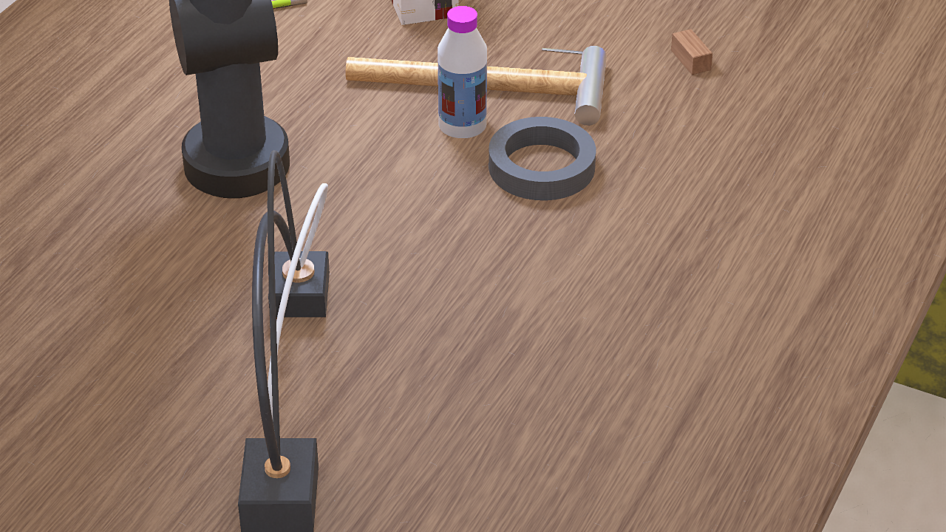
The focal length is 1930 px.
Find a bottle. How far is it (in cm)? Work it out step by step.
Position in the image: (462, 76)
Opposite edges: (438, 72), (486, 72)
Apparent size = 486 − 438 = 48 px
Physical size ≈ 4.9 cm
Distance = focal length × physical size / apparent size = 1930 × 4.9 / 48 = 197.0 cm
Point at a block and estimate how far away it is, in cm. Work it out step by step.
Position in the image: (691, 52)
Opposite edges: (675, 32), (707, 70)
Apparent size = √((707 − 675)² + (70 − 32)²) = 50 px
Physical size ≈ 5.7 cm
Distance = focal length × physical size / apparent size = 1930 × 5.7 / 50 = 220.0 cm
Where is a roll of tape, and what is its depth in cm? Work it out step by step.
Position in the image: (542, 180)
Opposite edges: (488, 158), (595, 158)
Apparent size = 595 − 488 = 107 px
Physical size ≈ 10.8 cm
Distance = focal length × physical size / apparent size = 1930 × 10.8 / 107 = 194.8 cm
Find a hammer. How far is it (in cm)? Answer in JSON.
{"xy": [502, 79], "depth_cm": 206.6}
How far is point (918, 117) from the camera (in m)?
2.05
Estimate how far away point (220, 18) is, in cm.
182.2
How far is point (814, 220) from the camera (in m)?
1.92
